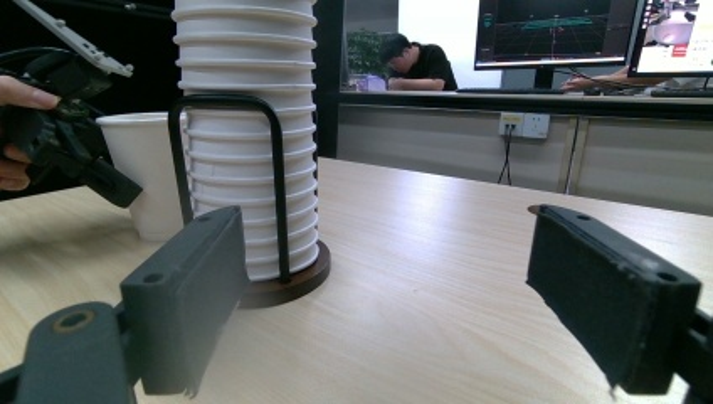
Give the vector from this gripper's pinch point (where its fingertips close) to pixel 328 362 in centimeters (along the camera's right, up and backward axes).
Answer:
(-2.3, -7.6, -7.4)

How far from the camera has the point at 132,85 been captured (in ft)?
4.031

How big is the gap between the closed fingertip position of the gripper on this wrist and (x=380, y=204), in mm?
323

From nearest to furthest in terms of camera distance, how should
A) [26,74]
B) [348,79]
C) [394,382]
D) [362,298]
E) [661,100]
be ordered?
[394,382], [362,298], [26,74], [661,100], [348,79]

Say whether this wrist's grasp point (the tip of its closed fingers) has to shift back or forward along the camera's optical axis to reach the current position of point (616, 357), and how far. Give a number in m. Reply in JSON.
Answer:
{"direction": "back", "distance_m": 0.039}

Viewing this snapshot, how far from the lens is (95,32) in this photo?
1.120 meters

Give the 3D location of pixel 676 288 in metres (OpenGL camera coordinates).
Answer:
(0.057, -0.016, -0.064)

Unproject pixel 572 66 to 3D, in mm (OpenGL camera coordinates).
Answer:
(891, 554, -1492)

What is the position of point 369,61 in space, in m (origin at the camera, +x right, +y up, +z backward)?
(0.082, 0.861, -2.250)

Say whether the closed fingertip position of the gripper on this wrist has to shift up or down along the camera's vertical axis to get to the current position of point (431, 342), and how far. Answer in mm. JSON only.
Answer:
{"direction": "down", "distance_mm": 71}

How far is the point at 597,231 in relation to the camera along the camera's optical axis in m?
0.084

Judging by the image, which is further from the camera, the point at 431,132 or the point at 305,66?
the point at 431,132

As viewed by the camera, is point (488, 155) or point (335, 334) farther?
point (488, 155)

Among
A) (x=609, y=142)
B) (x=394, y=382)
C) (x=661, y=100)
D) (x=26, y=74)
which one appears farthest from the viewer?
(x=609, y=142)

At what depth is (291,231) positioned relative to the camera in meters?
0.241

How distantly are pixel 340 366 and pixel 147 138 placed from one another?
235mm

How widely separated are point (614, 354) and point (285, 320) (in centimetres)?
17.9

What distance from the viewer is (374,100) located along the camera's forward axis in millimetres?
1589

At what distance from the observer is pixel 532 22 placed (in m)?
1.542

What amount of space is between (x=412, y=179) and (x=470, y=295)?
31.8 centimetres

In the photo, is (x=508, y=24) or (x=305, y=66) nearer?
(x=305, y=66)

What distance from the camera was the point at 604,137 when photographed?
1.218 meters

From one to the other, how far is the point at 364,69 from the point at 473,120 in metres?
0.978

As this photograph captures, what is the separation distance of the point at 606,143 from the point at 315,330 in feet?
4.442

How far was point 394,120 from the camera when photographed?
167.2cm

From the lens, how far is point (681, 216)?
41.0 centimetres

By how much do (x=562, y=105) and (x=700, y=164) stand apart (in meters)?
0.420
